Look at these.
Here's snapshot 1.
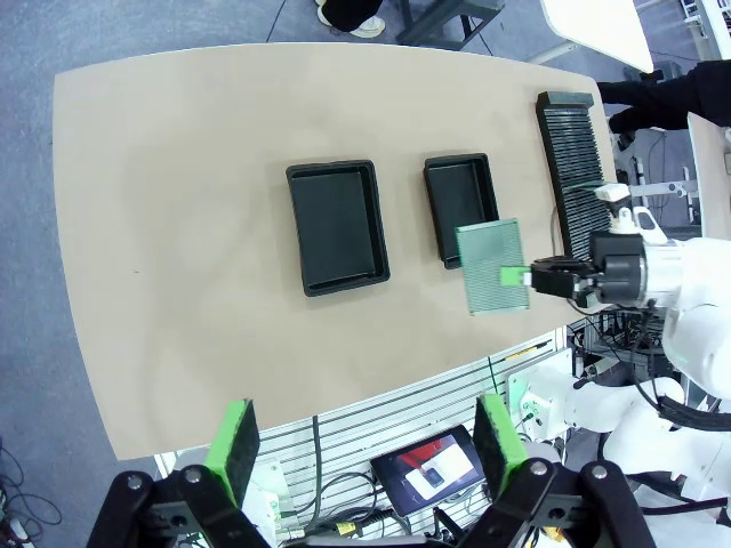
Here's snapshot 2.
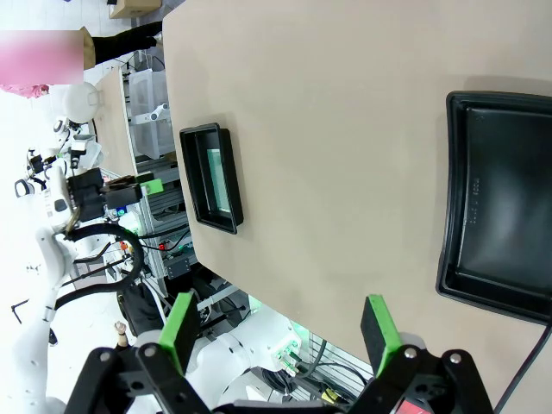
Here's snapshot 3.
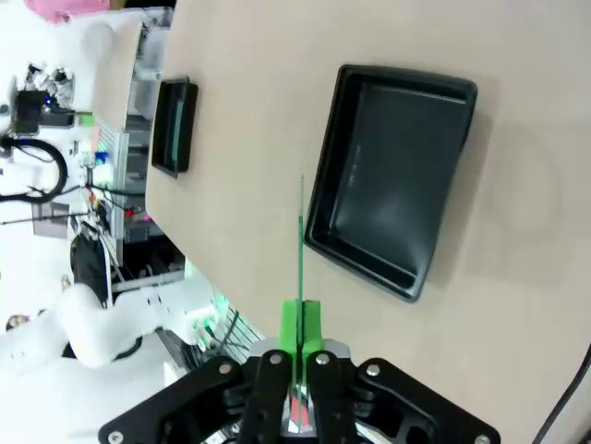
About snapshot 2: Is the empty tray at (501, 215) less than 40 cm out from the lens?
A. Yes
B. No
A
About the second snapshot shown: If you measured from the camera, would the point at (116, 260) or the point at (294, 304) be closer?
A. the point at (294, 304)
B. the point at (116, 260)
A
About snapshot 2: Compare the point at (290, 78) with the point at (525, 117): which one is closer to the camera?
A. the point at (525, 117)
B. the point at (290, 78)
A
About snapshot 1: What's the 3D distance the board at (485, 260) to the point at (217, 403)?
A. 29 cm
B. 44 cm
B
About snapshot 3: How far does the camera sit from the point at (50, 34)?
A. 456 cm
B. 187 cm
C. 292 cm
B
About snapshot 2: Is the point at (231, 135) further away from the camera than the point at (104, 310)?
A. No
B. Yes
A
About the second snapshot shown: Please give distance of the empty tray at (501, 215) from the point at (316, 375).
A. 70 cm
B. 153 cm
A
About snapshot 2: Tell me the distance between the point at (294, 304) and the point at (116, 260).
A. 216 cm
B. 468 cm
A
